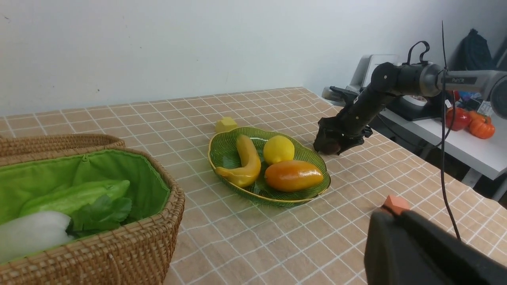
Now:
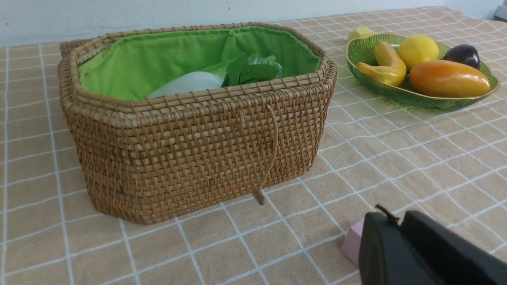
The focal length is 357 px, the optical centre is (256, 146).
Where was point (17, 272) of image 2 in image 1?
out of view
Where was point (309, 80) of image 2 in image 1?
[153, 223]
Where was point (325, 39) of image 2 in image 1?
[194, 125]
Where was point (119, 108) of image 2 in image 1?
out of view
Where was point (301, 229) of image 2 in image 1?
out of view
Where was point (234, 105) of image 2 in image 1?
[74, 261]
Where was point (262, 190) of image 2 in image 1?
out of view
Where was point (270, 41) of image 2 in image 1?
[126, 162]
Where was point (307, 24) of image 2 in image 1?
[180, 106]
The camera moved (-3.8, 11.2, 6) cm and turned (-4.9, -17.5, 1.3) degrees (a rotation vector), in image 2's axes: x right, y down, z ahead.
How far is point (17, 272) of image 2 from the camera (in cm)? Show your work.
Same point in image 1: out of view, so can't triangulate
Depth by eye ~ 29.5 cm
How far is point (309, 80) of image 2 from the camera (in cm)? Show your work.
Same point in image 1: (153, 223)
Lens distortion: small
With the camera's turn undone = (153, 223) rotated by (4.9, 17.5, -1.3) degrees = (267, 190)
Disparity in y = 190 - 80 = 110 px
Pixels from centre = 190 - 146 = 44 px
Depth = (focal length * move down - pixels from centre * move ahead) / disparity = (357 * 11.2 - 44 * 6) / 110 = (3998.4 - 264) / 110 = 3734.4 / 110 = 33.9 cm
